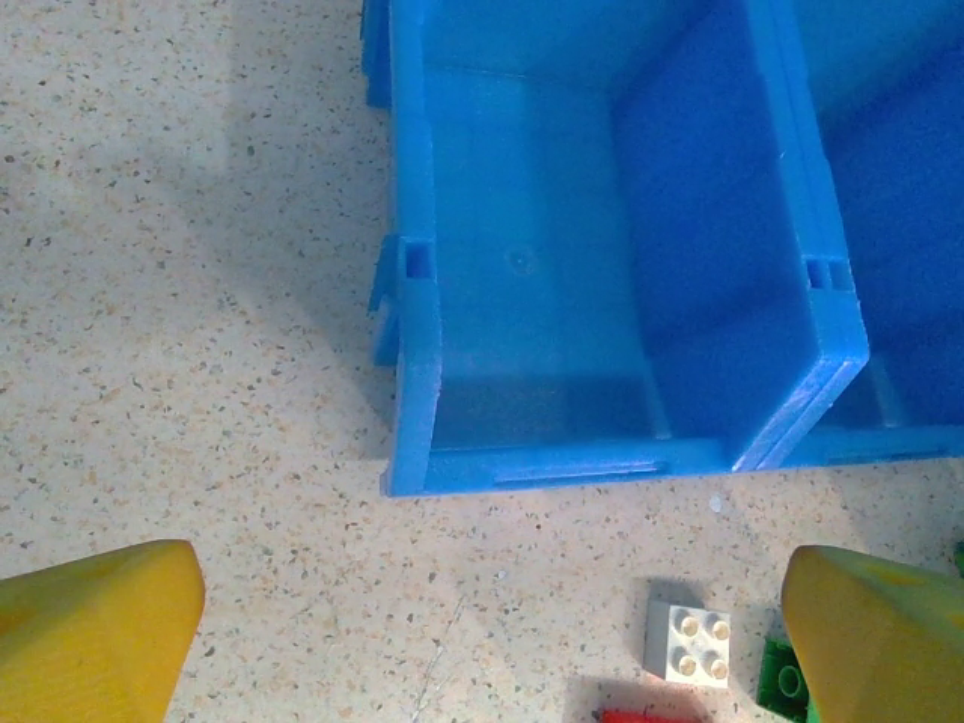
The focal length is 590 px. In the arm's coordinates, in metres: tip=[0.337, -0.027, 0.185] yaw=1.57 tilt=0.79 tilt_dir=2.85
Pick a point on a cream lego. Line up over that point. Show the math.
Cream lego: pixel (689, 637)
Going straight down, the gripper lands at: (379, 544)
Gap right in the image ≈ 0.137 m
Gap up in the image ≈ -0.039 m
Image right, in the arm's axes = (cos(yaw), sin(yaw)) = (cos(1.57), sin(1.57)) = (0.001, 1.000)
Image up, in the arm's axes = (-sin(yaw), cos(yaw)) = (-1.000, 0.001)
Move = gap right × image right + gap up × image up = 0.137 × (0.001, 1.000) + (-0.039) × (-1.000, 0.001) = (0.039, 0.137) m
New position = tip + move = (0.337, -0.027) + (0.039, 0.137) = (0.376, 0.110) m
Distance to move = √(0.039² + 0.137²) = 0.142 m
Lined up before the move (within 0.02 m)? 0.142 ≥ 0.02, so no
